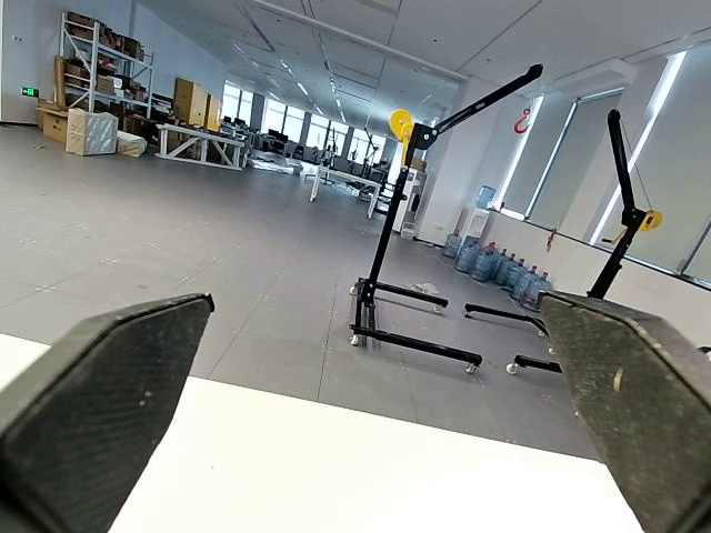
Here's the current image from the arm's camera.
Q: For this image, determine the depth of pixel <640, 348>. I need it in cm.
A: 6.3
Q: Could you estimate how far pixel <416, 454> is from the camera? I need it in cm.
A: 45.0
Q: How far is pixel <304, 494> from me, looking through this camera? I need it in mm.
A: 356
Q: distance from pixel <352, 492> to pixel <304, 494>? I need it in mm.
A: 53
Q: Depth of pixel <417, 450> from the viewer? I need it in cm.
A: 45.7
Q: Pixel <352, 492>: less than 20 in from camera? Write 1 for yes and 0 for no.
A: 1
